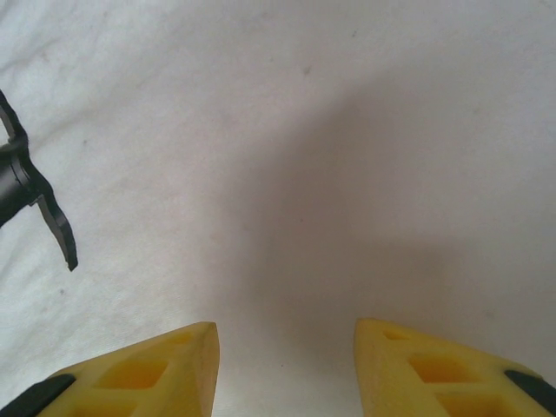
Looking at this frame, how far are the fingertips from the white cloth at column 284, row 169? Estimated at 5.5cm.
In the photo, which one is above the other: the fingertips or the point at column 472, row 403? In the photo, the fingertips are above the point at column 472, row 403.
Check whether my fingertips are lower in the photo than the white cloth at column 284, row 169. Yes.
